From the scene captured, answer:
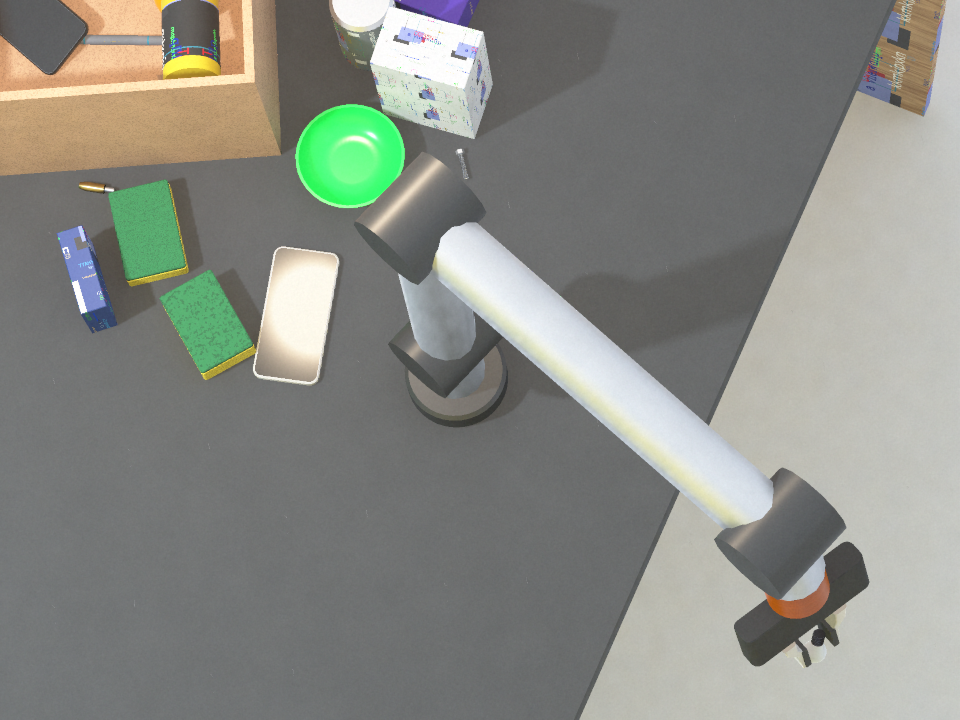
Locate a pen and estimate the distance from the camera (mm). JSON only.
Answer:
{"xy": [122, 40], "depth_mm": 3754}

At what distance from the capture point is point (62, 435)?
3.655 m

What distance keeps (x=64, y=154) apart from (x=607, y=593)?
71.8cm

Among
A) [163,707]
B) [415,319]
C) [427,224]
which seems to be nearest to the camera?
[427,224]

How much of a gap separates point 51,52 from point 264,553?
1.914 ft

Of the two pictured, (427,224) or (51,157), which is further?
(51,157)

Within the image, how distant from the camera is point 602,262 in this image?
366.7 centimetres

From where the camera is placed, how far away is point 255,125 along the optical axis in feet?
11.910

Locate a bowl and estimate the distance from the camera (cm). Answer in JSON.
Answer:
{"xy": [349, 155], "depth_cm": 371.2}

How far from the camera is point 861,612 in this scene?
4352 mm

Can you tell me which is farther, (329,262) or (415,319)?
(329,262)

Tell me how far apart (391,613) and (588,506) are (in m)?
0.225

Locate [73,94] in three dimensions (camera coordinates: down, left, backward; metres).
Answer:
(-0.261, 0.399, -3.519)

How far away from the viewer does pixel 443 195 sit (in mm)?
3079

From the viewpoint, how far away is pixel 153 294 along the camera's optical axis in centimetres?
369.0

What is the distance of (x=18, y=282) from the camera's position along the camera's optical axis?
3.703 m

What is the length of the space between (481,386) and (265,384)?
22.6cm

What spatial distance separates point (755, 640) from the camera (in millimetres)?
3207

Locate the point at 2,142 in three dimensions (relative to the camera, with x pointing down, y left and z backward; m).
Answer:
(-0.221, 0.484, -3.638)
